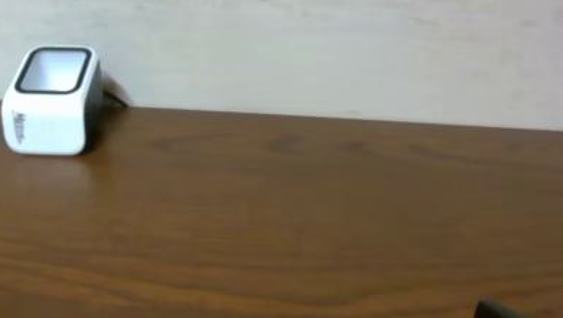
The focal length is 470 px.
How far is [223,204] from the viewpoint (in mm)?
432

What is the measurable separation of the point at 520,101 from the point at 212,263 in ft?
1.542

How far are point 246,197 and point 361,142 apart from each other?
0.188m

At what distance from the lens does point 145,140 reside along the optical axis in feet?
1.740

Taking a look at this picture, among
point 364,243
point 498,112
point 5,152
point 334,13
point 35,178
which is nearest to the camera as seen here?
point 364,243

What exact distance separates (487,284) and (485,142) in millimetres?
272

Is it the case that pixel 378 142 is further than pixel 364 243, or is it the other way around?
pixel 378 142

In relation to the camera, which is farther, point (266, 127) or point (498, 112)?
point (498, 112)

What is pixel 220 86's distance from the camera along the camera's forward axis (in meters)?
0.611

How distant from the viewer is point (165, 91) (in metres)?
0.612

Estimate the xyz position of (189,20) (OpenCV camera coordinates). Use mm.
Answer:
(-113, -168, 571)

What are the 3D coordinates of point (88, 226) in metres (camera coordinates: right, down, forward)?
(-0.166, 0.058, 0.383)

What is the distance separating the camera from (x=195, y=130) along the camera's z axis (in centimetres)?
56.4

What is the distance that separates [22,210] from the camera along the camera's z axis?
15.46 inches

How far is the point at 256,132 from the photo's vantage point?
0.576 m

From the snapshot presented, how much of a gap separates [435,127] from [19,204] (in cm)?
49.3

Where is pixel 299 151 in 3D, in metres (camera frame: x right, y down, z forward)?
(0.018, -0.008, 0.538)

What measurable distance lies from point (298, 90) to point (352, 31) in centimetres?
9.6

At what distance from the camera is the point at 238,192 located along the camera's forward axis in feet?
1.475

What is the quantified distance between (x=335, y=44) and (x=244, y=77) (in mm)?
119

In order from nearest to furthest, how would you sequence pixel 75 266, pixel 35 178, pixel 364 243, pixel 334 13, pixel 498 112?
pixel 75 266 → pixel 364 243 → pixel 35 178 → pixel 334 13 → pixel 498 112

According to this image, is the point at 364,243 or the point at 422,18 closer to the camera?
the point at 364,243

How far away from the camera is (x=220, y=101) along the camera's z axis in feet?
2.037
